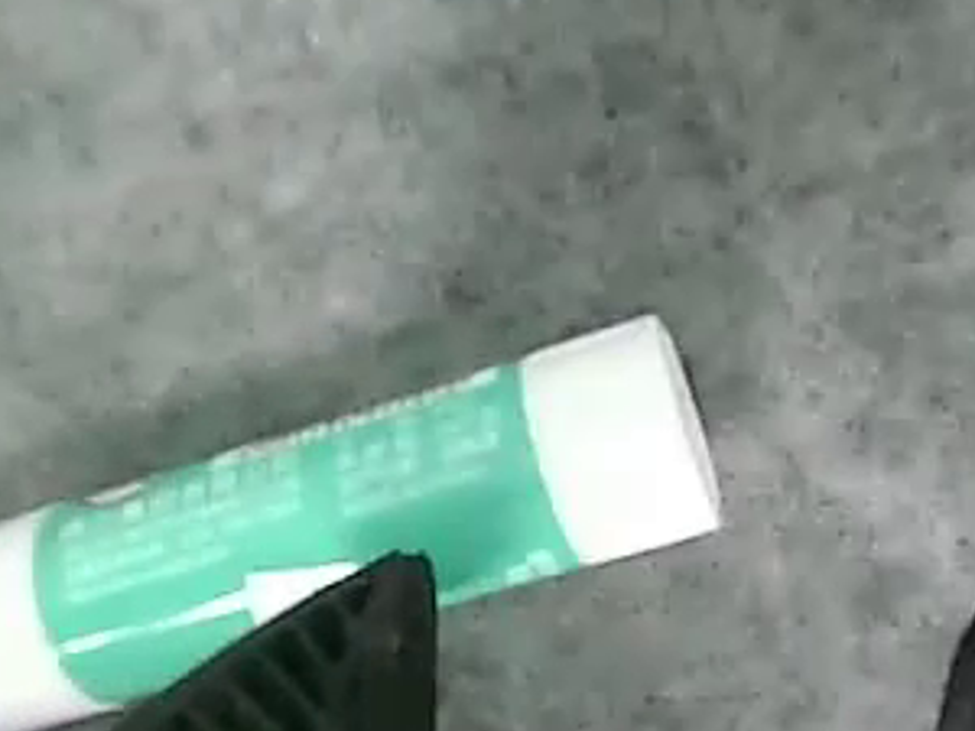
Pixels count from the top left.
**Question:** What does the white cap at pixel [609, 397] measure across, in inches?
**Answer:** 0.6in.

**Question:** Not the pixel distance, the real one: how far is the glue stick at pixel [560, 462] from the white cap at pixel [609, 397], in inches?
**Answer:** 0.3in.

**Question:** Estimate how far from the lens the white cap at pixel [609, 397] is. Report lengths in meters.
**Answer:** 0.123m.

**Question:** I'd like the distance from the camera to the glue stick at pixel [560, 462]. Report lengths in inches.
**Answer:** 4.8in.

